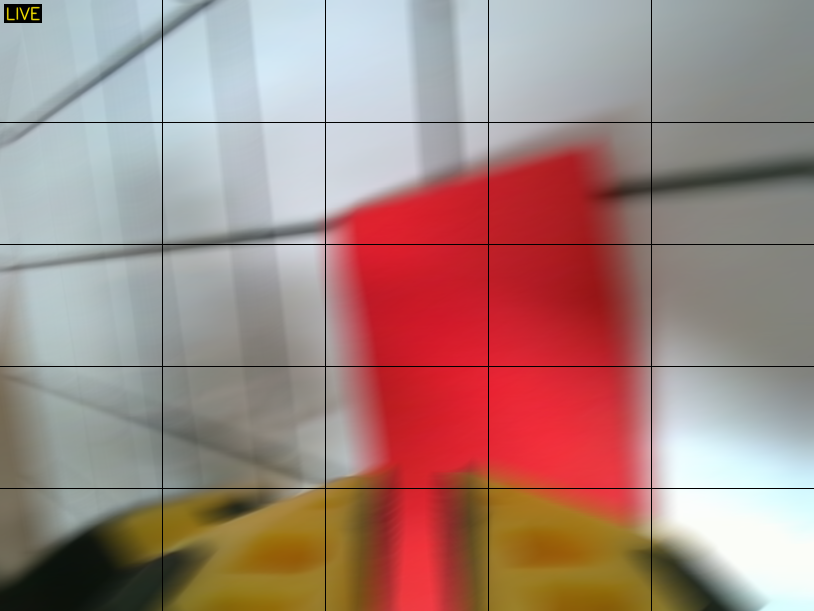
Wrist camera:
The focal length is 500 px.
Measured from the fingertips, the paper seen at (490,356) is 63 mm away.
